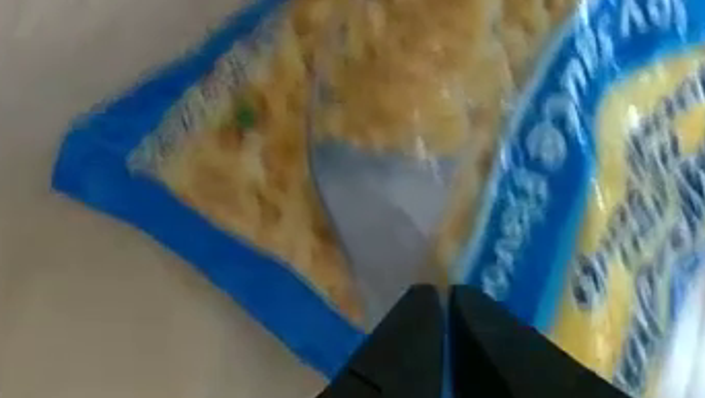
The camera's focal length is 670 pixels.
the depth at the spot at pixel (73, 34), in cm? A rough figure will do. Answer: Approx. 13 cm
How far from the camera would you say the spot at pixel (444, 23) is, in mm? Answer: Approx. 113 mm
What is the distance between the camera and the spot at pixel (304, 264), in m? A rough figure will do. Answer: Approx. 0.12 m
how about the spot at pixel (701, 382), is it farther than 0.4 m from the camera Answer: No
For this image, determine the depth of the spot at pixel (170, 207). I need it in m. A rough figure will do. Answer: Approx. 0.12 m
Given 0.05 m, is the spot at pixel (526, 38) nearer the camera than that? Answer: No
